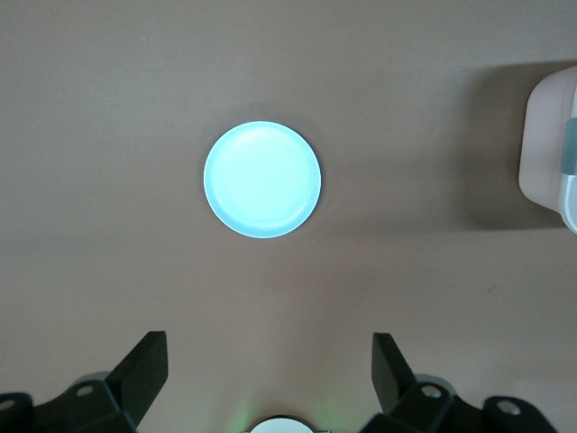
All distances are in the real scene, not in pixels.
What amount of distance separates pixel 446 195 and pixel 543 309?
0.928 feet

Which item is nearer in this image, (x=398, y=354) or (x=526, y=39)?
(x=398, y=354)

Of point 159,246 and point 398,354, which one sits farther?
point 159,246

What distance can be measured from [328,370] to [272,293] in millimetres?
189

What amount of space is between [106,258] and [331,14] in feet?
1.773

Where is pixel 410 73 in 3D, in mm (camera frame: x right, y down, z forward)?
(179, -221, 523)

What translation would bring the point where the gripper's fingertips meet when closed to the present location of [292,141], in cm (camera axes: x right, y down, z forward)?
(1.2, -18.5, 38.0)

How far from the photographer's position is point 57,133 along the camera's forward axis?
0.558 meters

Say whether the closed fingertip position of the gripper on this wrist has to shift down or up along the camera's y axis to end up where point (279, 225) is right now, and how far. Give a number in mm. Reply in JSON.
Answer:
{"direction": "up", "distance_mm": 54}

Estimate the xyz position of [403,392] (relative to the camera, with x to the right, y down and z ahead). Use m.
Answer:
(0.036, 0.056, 0.113)

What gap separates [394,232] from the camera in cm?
58.6

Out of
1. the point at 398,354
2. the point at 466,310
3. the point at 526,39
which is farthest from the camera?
the point at 466,310

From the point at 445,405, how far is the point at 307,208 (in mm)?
473

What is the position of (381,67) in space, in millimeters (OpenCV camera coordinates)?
(136, -230, 521)

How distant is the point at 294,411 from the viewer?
68.4 centimetres

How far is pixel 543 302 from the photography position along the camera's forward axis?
24.10 inches

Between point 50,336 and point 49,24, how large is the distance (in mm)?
536

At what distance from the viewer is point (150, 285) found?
62.3 cm

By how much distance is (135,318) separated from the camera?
0.641 meters

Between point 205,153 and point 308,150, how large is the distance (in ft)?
0.547

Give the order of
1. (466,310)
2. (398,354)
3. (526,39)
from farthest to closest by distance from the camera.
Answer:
1. (466,310)
2. (526,39)
3. (398,354)

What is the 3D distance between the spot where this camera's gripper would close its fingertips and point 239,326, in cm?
50.0

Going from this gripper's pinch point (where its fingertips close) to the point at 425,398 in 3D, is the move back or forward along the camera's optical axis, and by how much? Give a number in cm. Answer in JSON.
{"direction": "back", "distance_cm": 6.3}

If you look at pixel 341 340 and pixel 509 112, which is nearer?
pixel 509 112

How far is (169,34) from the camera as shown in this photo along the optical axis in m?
0.517

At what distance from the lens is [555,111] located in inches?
17.59

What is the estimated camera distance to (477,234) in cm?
58.4
